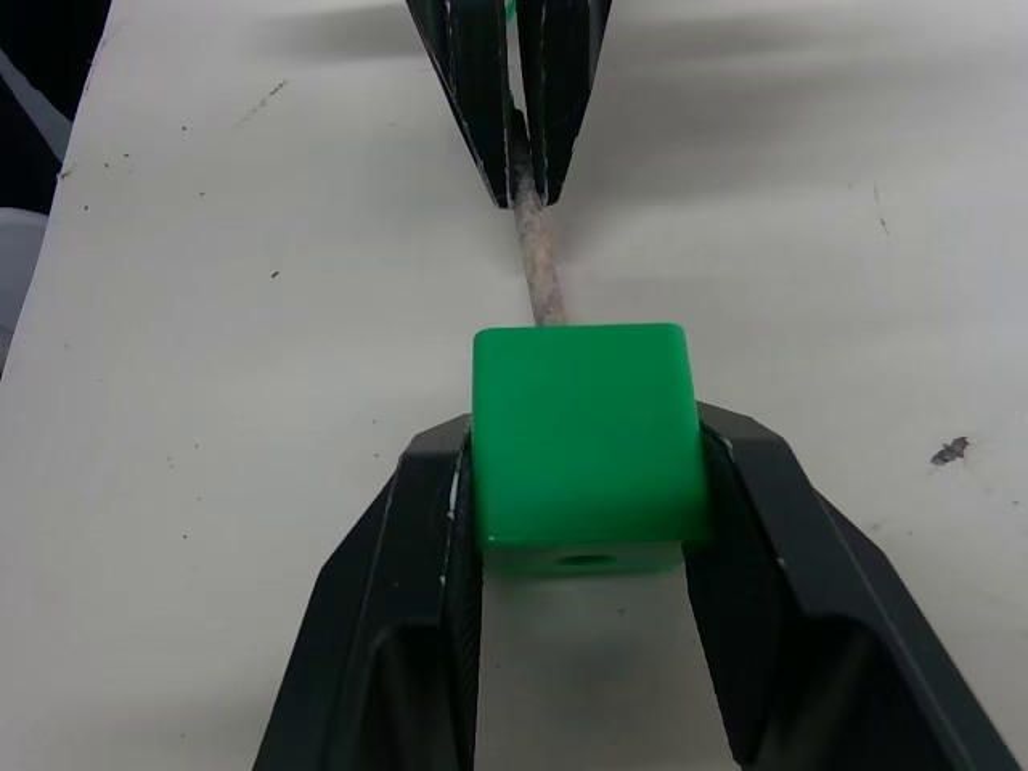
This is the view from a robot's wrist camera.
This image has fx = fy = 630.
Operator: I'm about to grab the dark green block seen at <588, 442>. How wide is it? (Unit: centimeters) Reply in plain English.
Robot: For the dark green block seen at <588, 442>, the width is 2.7 centimeters.
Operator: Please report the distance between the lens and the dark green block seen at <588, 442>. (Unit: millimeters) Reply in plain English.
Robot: The dark green block seen at <588, 442> appears at a camera distance of 75 millimeters.
